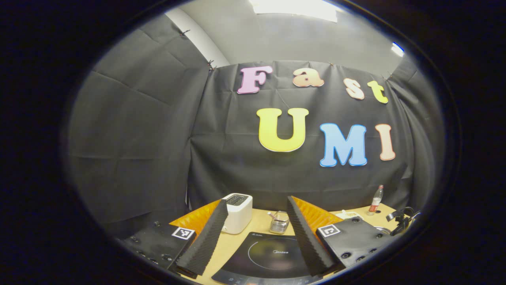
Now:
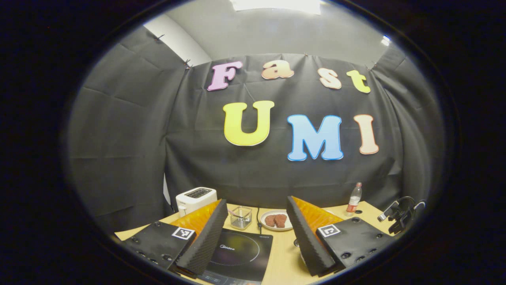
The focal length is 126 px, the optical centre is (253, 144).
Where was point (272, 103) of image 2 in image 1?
[306, 111]
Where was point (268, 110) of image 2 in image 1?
[303, 117]
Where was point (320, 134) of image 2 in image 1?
[349, 142]
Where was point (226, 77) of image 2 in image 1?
[257, 81]
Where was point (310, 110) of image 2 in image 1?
[339, 119]
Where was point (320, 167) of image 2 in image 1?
[348, 172]
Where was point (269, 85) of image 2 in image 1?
[301, 92]
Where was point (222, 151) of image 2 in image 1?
[256, 156]
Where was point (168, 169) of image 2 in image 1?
[192, 173]
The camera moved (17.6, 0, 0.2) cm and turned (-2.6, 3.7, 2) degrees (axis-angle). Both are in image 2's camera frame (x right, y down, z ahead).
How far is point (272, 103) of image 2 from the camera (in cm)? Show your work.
Same point in image 1: (306, 111)
Lens distortion: too large to triangulate
Estimated depth ≈ 81.1 cm
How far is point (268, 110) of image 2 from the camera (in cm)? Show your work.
Same point in image 1: (303, 117)
Lens distortion: too large to triangulate
Estimated depth ≈ 81.0 cm
